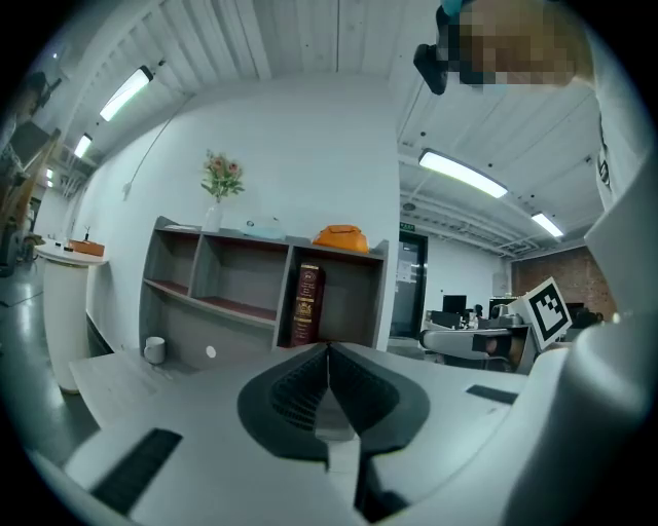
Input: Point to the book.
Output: x=305, y=303
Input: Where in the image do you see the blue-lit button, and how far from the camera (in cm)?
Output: not in view
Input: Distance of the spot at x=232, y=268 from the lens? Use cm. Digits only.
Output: 52.8
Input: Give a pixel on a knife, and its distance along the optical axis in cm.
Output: not visible
